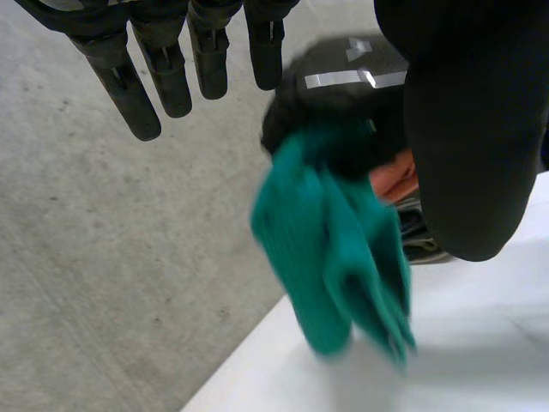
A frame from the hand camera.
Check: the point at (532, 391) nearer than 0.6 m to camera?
Yes.
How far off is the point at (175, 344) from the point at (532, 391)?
Just about 531 mm.
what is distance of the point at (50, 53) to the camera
The depth is 613 mm.
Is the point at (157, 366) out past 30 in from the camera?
No.
